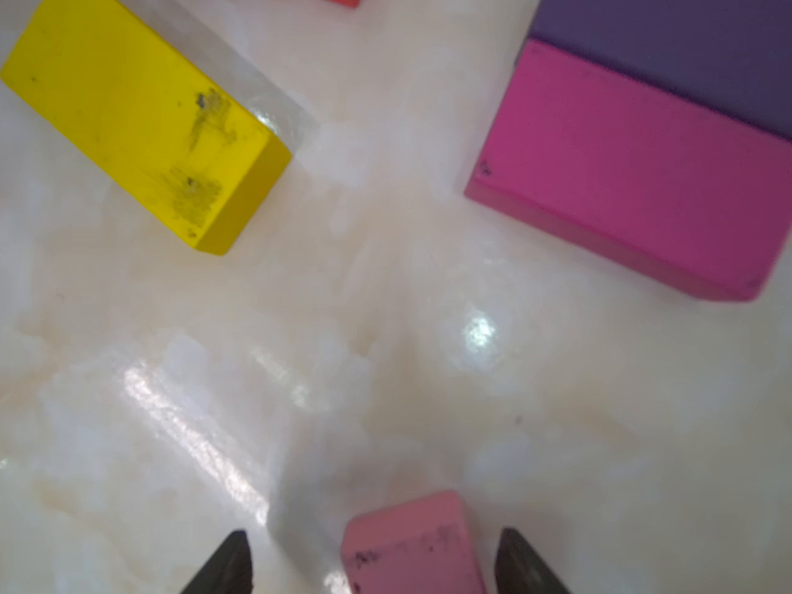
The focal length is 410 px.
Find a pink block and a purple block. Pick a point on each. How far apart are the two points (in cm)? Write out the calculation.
Pink block: at (620, 167), depth ≈ 8.1 cm
Purple block: at (759, 45), depth ≈ 7.8 cm
Offset in the image plane ≈ 3.2 cm
Depth offset = 8.1 - 7.8 = 0.3 cm
Total distance = sqrt(offset in the image plane^2 + depth offset^2) = sqrt(3.2^2 + 0.3^2) = 3.2 cm
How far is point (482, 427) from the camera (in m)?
0.101
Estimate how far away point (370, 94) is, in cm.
10.0
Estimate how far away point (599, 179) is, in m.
0.082
